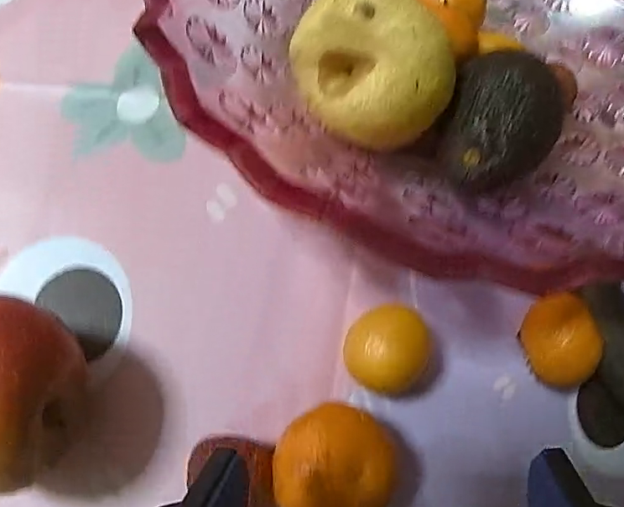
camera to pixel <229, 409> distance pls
0.192 m
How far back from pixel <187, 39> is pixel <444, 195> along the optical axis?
0.036 m
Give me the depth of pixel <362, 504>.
0.155 m
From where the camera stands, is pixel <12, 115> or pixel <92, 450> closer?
pixel <92, 450>
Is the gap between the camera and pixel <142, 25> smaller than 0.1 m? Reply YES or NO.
NO
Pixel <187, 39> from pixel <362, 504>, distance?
0.178 m
